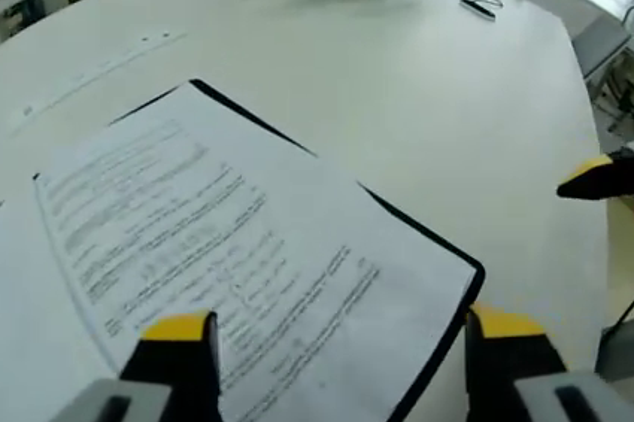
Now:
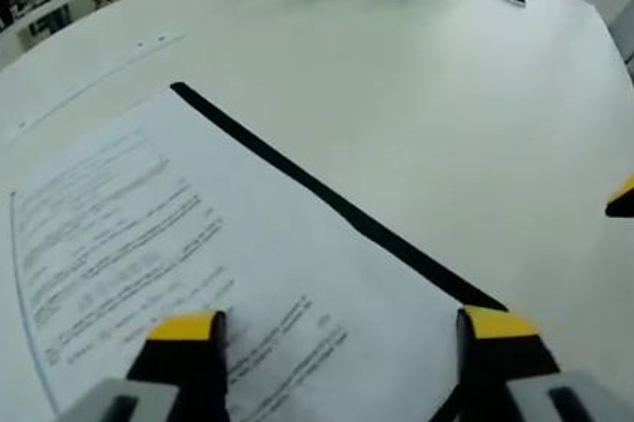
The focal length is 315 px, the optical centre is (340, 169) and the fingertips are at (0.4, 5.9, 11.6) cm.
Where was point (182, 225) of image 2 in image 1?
[232, 201]
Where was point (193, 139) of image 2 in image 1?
[226, 130]
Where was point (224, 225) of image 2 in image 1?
[269, 199]
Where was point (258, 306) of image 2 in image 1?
[308, 256]
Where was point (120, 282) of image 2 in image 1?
[182, 252]
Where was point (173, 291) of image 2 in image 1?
[233, 254]
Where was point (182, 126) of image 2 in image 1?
[214, 118]
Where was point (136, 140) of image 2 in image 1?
[171, 130]
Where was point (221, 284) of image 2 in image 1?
[274, 244]
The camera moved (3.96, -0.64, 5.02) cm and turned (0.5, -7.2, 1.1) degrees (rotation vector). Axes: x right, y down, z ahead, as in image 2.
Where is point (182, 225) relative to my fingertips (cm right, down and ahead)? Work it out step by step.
Match in image 1: (232, 201)
Lens distortion: too large to triangulate
Depth: about 14.9 cm
Right of the camera: about -8.3 cm
Down from the camera: about 3.0 cm
From the fingertips = (right, down, depth) - fingertips = (-8.3, 3.0, 14.9) - (0.4, 5.9, 11.6) = (-8.7, -2.9, 3.3) cm
Would the fingertips close on that exact spot? no
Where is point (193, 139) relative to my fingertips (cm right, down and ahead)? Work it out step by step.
Match in image 1: (226, 130)
Lens distortion: too large to triangulate
Depth: about 19.8 cm
Right of the camera: about -10.1 cm
Down from the camera: about -2.1 cm
From the fingertips = (right, down, depth) - fingertips = (-10.1, -2.1, 19.8) - (0.4, 5.9, 11.6) = (-10.5, -8.0, 8.2) cm
Would the fingertips close on that exact spot? no
